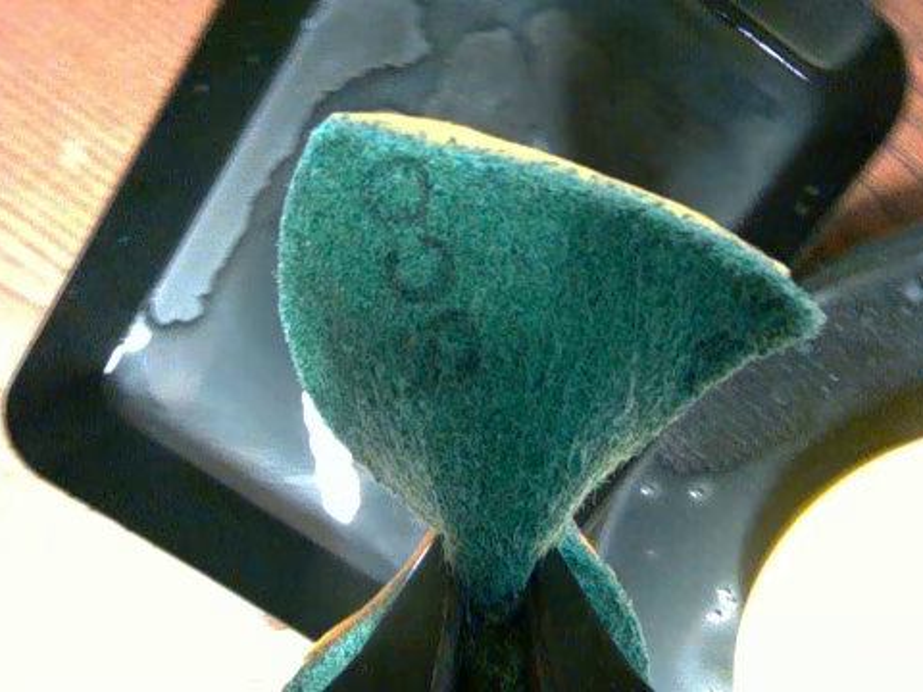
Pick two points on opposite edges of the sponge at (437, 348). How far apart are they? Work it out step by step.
Real span: about 4.7 cm
Opposite edges: (340, 440), (617, 181)
Apparent span = sqrt((617 - 340)^2 + (440 - 181)^2) = 379 px
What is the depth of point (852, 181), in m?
0.188
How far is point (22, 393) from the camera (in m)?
0.203
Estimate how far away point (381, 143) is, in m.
0.068
